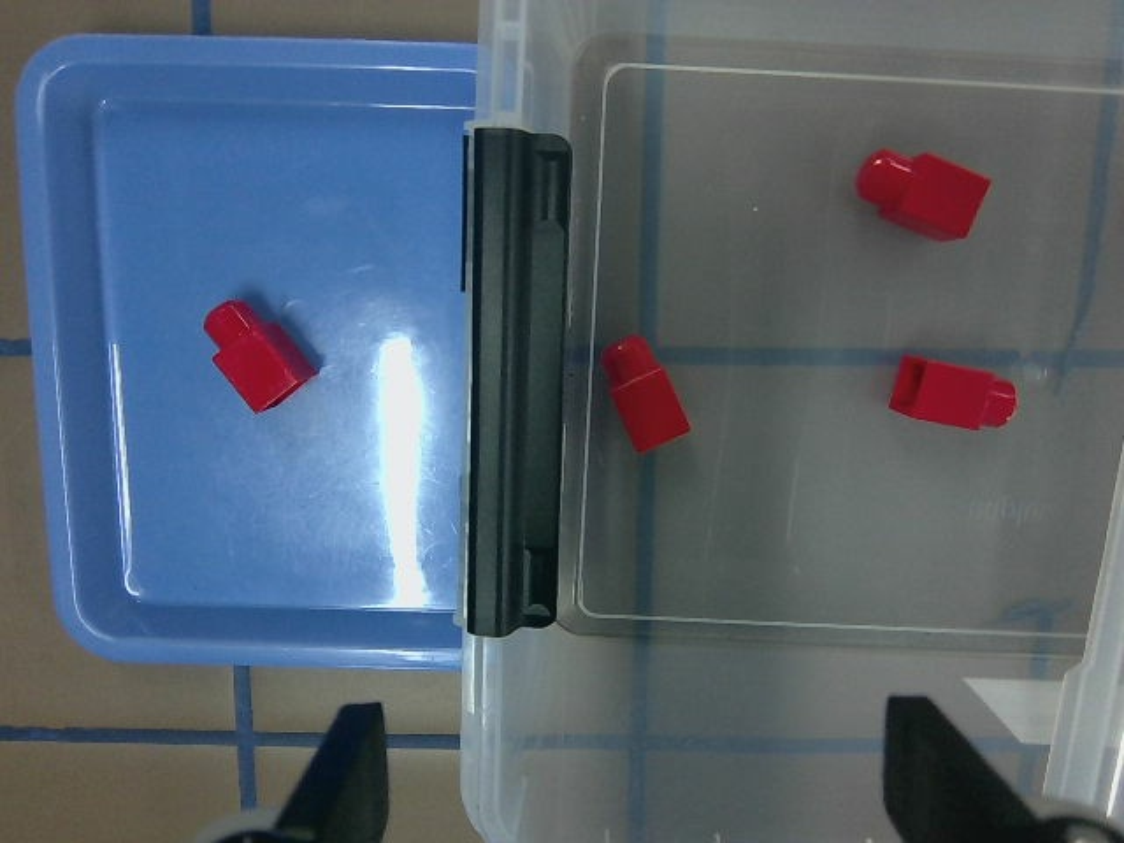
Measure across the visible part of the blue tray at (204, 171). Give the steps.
Physical size: about 33.0 cm
Opposite edges: (231, 661), (247, 40)
Size in pixels = sqrt((247 - 231)^2 + (661 - 40)^2) = 621 px
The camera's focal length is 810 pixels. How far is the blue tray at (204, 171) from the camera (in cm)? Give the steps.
Distance from the camera = focal length * physical size / size in pixels = 810 * 33.0 / 621 = 43.0 cm
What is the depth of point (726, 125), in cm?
43.1
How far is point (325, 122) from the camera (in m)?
0.432
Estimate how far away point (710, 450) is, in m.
0.460
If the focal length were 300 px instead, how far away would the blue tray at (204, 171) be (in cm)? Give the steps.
Distance from the camera = focal length * physical size / size in pixels = 300 * 33.0 / 621 = 15.9 cm
